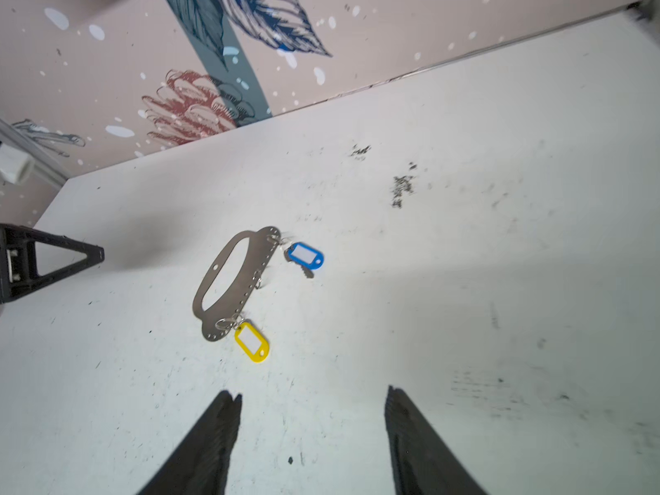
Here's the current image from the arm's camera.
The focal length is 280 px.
- How far is the yellow tag at (253, 342) from where the fingertips are (m)?
= 0.216
